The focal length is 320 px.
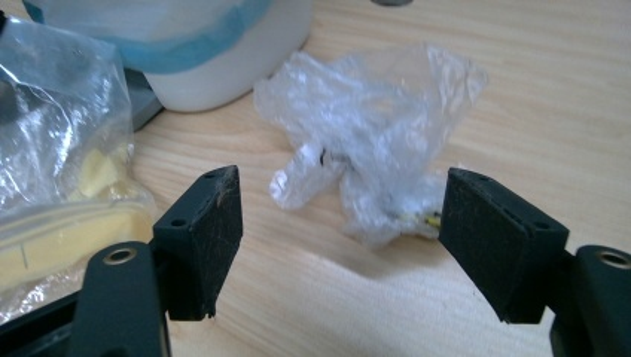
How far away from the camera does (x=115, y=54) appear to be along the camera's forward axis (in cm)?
20.1

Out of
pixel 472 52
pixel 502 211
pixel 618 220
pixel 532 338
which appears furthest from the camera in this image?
pixel 472 52

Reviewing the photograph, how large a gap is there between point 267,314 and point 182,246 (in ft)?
0.324

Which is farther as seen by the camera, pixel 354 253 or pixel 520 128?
pixel 520 128

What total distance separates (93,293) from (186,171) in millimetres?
162

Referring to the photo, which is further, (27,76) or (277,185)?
(27,76)

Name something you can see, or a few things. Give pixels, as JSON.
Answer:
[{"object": "crumpled clear wrapper", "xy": [372, 159]}]

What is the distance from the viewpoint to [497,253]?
0.076 metres

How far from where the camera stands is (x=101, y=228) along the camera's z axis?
146mm

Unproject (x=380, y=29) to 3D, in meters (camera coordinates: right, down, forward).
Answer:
(0.064, -0.146, 0.316)

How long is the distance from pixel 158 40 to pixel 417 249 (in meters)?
0.188

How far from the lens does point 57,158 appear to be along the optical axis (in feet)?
0.616

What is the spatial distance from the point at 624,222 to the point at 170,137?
0.282 m

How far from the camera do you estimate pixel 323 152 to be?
0.166 m

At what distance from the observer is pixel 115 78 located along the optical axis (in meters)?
0.202

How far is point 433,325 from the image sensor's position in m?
0.147

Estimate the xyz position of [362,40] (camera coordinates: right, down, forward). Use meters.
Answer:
(0.045, -0.129, 0.303)

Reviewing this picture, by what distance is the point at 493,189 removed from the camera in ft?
0.275
